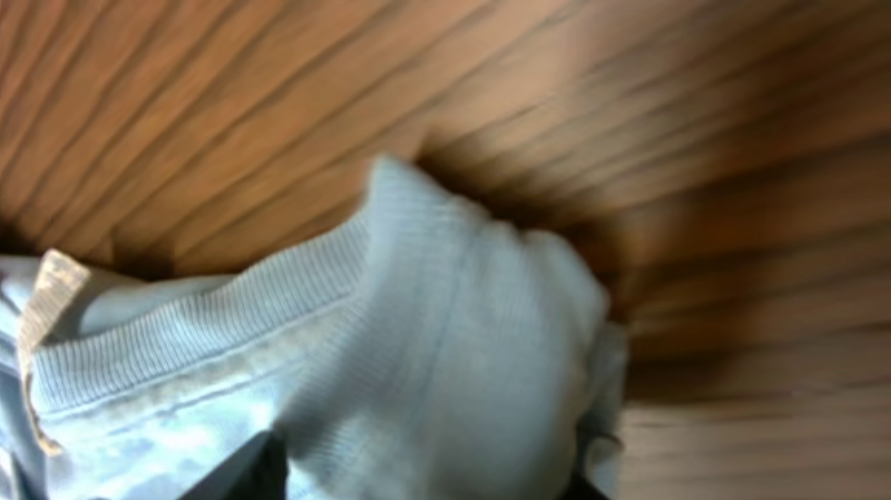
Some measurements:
What two moves in the plane at right angles to the fingers would put the TCP in line with the grey garment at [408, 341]?
a: right 0.3 cm, up 2.1 cm b: right 0.3 cm, down 2.1 cm
a: right 0.3 cm, up 2.1 cm
What's the forward offset of the grey garment from the fingertips along the tool axis?
0.7 cm.
